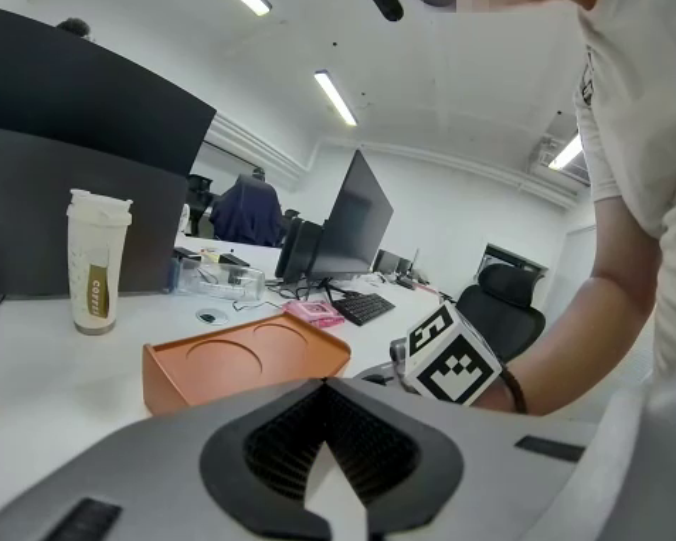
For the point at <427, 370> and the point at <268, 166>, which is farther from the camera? Measured from the camera, the farther of the point at <427, 370> and the point at <268, 166> is the point at <268, 166>.
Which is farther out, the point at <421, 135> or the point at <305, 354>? Between the point at <421, 135> and the point at <305, 354>, the one lying at greater depth is the point at <421, 135>.
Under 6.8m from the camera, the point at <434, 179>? Yep.
